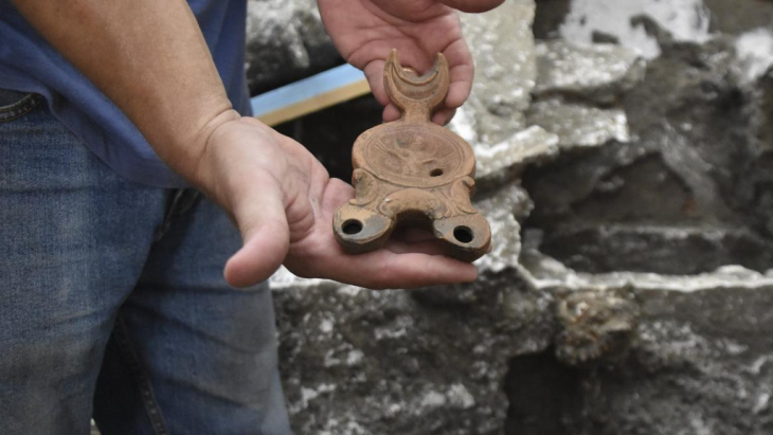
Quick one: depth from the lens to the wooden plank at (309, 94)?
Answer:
126 centimetres
